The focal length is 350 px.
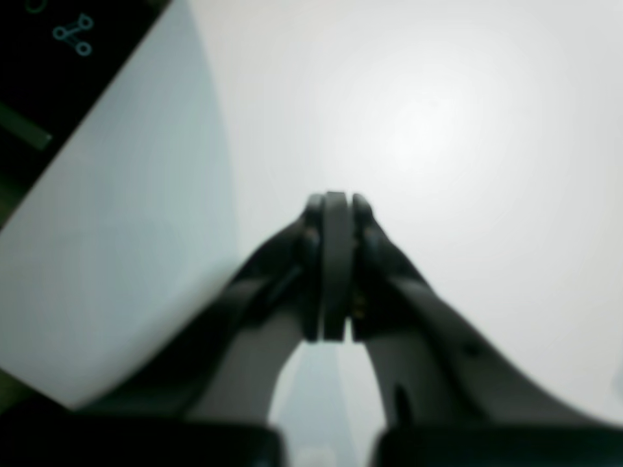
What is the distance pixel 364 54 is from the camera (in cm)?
19.4

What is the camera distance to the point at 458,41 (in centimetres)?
19.6

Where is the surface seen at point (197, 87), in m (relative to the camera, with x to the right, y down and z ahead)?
(-0.060, -0.077, 0.190)

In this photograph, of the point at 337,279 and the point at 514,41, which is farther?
the point at 514,41

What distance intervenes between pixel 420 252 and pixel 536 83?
11.9 centimetres

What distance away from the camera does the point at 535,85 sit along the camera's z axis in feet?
0.64

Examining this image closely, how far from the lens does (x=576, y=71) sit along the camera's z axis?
19.6 centimetres

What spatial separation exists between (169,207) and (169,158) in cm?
2.5

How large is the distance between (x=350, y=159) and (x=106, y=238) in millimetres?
131

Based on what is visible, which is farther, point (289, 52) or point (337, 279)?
point (289, 52)

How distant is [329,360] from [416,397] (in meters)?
0.12

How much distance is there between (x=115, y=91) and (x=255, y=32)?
8.0 centimetres

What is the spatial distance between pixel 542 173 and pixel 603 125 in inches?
1.94

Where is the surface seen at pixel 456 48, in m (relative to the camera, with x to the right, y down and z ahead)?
(0.082, -0.105, 0.195)

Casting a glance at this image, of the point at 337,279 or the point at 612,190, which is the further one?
the point at 612,190

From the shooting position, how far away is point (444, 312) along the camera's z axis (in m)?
0.07

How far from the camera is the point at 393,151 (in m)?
0.19

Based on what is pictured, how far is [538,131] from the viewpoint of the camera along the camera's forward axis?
0.19m

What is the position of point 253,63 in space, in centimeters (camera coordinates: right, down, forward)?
(-3.1, -9.1, 19.2)

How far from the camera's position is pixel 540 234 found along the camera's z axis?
0.19 m

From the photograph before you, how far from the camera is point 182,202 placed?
0.18 meters
